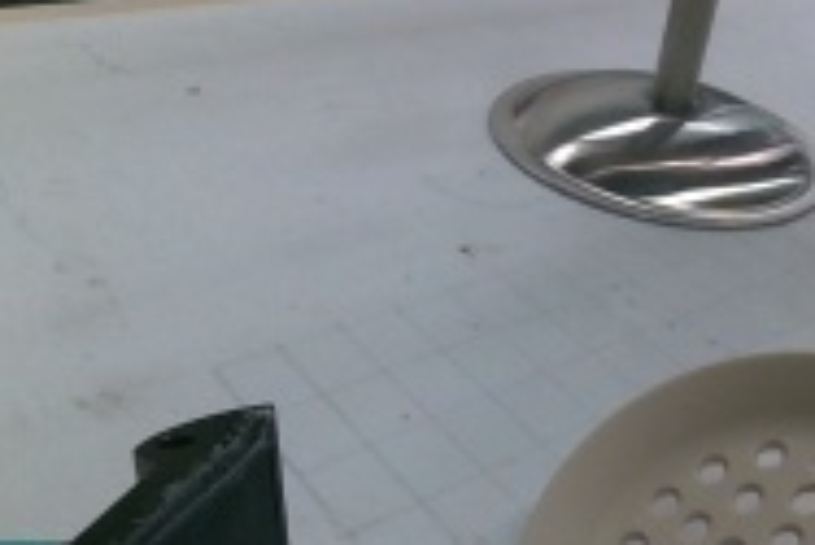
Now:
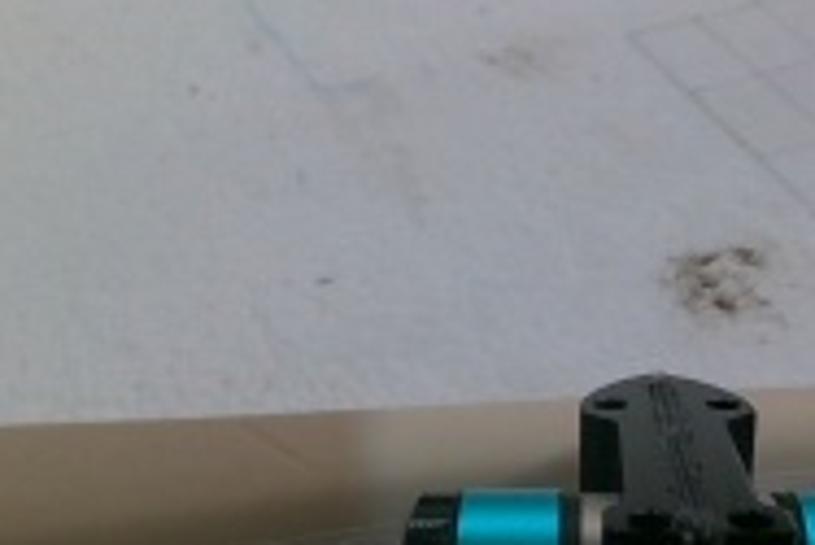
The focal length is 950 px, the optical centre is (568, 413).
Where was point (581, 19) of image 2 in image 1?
[176, 357]
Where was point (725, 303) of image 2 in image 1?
out of view
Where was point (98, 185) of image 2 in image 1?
out of view
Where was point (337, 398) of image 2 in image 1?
out of view
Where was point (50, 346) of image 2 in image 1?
out of view
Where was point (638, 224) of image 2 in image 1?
out of view
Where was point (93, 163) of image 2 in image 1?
out of view
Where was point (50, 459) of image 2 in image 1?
out of view
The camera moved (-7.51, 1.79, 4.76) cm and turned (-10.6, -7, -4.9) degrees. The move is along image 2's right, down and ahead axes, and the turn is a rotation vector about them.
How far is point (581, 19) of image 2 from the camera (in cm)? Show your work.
In image 1: (176, 357)
Lens distortion: small
With the camera's turn undone = (176, 357) rotated by (10.6, 7, 4.9) degrees = (310, 154)
Disparity in x = 310 - 581 = -271 px
Pixels from centre = 310 - 568 = -258 px
Depth = (focal length * move right - pixels from centre * move ahead) / disparity = (950 * (-7.51) - (-258) * 4.76) / (-271) = (-7134.5 - (-1228.08)) / (-271) = -5906.42 / (-271) = 21.8 cm
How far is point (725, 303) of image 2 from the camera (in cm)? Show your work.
In image 1: out of view, so can't triangulate
Depth: about 16.3 cm
